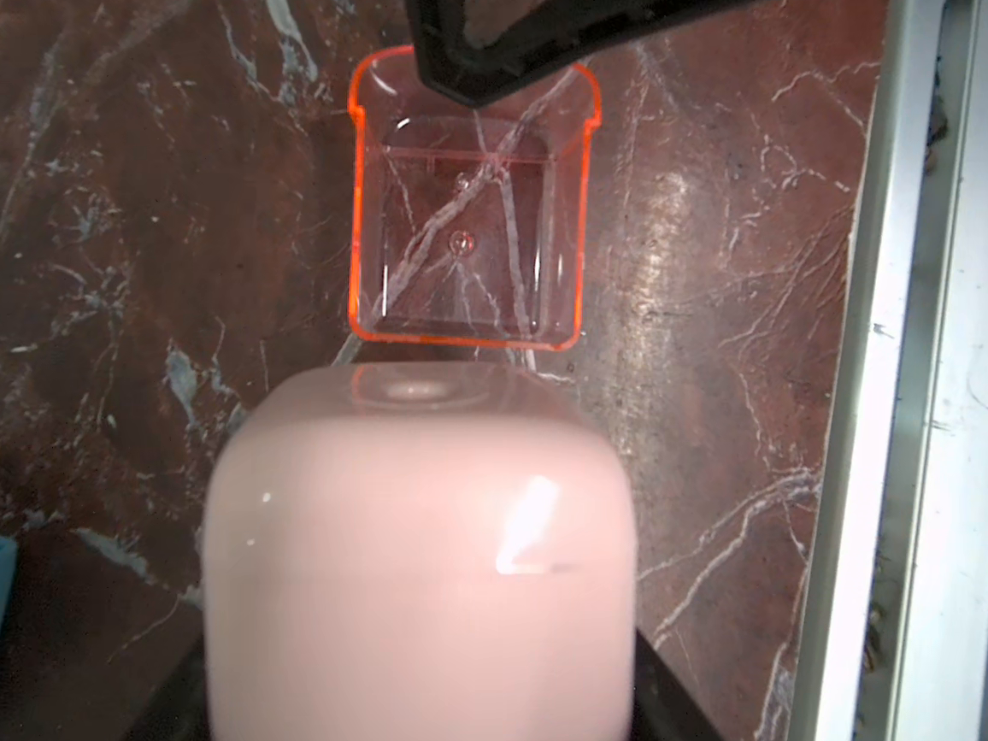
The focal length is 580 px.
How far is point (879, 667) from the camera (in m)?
0.151
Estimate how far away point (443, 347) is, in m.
0.151
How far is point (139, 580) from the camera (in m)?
0.152
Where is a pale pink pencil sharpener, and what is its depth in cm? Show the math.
Location: (423, 532)
Edge pixels: (204, 589), (633, 589)
Apparent span = 633 - 204 = 429 px
Actual span ~ 5.0 cm
Depth = focal length * actual span / apparent span = 580 * 5.0 / 429 = 6.8 cm
